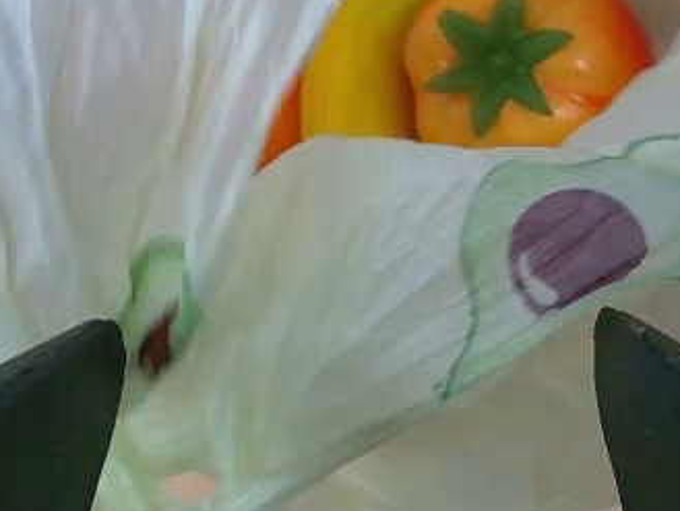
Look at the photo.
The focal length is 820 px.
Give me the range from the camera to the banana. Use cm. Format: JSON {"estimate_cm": 26.8}
